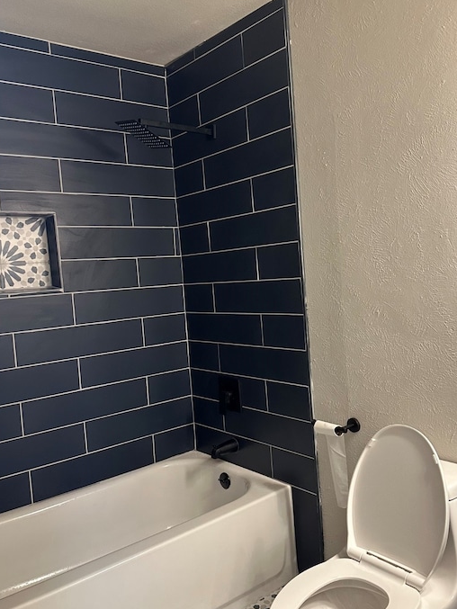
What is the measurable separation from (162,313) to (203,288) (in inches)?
9.8

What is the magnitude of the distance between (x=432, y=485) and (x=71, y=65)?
2251 millimetres

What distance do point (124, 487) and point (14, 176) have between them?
1.45 m

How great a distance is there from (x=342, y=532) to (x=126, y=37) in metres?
2.29

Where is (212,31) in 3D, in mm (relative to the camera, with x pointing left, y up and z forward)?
(68, 1199, 2470)

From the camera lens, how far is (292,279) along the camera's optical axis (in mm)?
2277

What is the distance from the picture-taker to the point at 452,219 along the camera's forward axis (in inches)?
68.4

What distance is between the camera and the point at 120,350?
2662mm

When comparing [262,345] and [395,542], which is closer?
[395,542]

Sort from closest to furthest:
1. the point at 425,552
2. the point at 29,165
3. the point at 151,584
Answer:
the point at 425,552 < the point at 151,584 < the point at 29,165

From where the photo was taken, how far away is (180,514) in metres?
2.70

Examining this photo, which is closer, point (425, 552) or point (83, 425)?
point (425, 552)

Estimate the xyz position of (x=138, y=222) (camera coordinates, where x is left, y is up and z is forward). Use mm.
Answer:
(430, 394, 2714)

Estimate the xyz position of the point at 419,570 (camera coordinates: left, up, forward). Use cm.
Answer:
(-59, -82, 169)

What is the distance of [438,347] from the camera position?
181 centimetres

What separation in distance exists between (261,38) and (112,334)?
145 cm

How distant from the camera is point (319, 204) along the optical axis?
2155 millimetres

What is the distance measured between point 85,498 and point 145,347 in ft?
2.40

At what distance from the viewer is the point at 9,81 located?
2359 mm

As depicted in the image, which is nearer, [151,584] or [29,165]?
[151,584]

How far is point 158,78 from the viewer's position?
279 centimetres

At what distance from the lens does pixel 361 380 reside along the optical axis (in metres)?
2.09

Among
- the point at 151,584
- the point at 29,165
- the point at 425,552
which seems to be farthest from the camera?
the point at 29,165
